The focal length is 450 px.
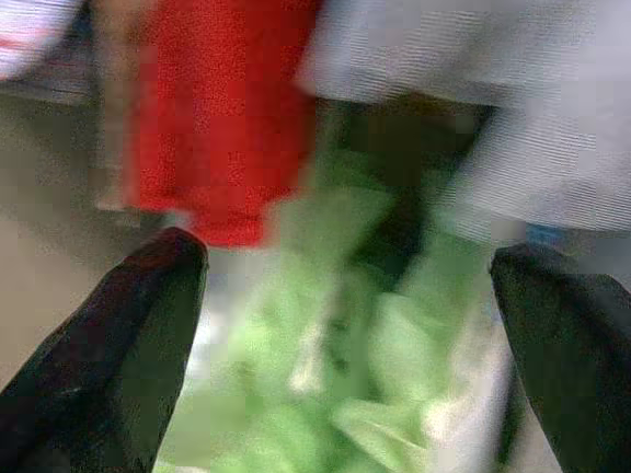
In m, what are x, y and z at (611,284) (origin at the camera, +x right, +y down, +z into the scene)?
(0.048, 0.008, 0.072)

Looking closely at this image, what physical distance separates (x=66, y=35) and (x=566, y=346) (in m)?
0.173

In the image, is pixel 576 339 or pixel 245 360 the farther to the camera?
pixel 245 360

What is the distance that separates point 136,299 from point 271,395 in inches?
9.07

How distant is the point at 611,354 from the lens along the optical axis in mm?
62

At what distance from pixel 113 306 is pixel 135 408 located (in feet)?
0.050

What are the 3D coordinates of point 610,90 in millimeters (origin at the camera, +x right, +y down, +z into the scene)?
(66, -33, 99)

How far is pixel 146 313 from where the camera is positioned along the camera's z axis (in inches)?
2.58

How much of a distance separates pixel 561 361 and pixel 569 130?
2.35 inches

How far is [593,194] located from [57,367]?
0.398 ft

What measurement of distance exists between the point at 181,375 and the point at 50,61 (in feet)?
0.434

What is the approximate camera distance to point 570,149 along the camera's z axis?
0.355ft

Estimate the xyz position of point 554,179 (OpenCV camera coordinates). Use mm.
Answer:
(61, -15, 113)

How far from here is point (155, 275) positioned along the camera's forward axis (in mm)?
72

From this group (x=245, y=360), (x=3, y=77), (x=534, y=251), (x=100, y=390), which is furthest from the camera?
(x=245, y=360)

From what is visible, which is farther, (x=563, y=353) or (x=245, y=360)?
(x=245, y=360)

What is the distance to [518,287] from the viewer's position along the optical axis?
89 mm

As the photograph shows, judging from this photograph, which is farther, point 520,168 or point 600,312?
point 520,168

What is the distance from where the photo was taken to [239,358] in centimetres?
26.4

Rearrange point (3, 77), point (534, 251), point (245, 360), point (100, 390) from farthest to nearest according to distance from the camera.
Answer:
point (245, 360) → point (3, 77) → point (534, 251) → point (100, 390)

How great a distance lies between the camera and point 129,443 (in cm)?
6.5

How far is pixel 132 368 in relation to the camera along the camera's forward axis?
0.062m

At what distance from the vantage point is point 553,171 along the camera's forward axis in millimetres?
112
